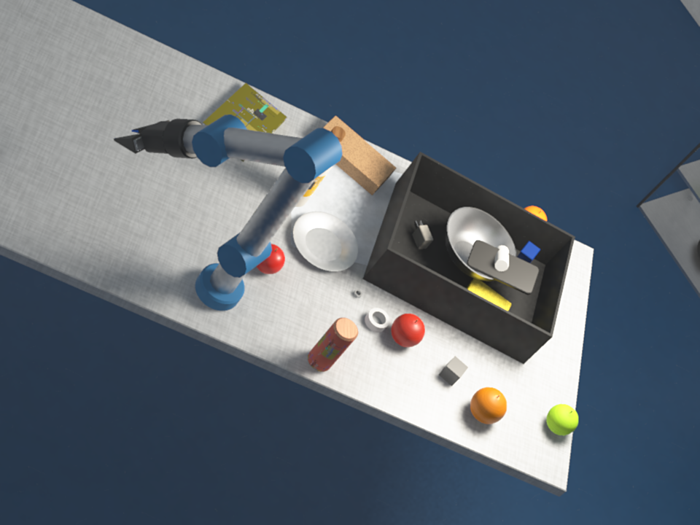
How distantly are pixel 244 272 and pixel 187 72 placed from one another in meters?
0.629

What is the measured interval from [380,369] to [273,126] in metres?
0.604

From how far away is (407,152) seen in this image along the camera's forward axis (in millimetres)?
4798

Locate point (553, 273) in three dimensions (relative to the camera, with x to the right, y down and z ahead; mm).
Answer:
(453, 25, 3410)

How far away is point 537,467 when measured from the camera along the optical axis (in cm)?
317.5

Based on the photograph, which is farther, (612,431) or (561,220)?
(561,220)

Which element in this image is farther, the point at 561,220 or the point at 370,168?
the point at 561,220

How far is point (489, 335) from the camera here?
327.3 cm

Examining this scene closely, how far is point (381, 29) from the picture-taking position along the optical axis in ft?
16.583

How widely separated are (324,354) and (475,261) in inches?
18.15

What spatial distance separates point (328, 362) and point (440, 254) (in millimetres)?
472

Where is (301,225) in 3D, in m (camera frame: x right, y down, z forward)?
(-0.102, -0.078, 3.236)

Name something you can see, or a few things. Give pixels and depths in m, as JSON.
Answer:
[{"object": "box", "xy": [362, 160], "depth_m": 3.383}, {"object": "bowl", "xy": [470, 230], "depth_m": 3.403}]

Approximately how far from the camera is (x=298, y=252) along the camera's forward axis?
10.531 feet

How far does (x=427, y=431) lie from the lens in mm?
3105

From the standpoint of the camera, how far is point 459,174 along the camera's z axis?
3.368m

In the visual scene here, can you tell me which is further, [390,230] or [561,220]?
[561,220]

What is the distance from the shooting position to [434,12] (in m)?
5.217
